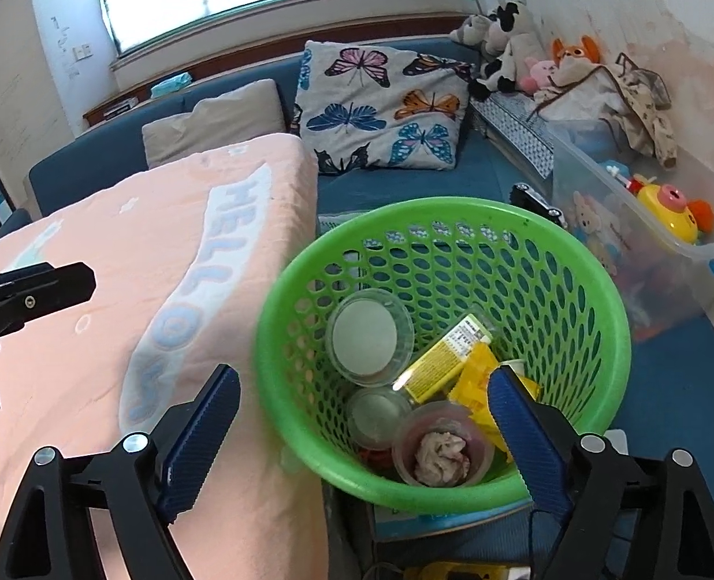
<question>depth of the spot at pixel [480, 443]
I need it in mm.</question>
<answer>305</answer>
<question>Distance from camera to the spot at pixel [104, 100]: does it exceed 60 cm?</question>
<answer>Yep</answer>
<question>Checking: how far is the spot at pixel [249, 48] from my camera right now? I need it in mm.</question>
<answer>1263</answer>
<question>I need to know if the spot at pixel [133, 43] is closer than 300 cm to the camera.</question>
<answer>Yep</answer>
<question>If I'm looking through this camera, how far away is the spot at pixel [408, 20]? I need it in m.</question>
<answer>1.222</answer>
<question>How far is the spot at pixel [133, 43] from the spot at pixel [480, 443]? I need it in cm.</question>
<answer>256.1</answer>
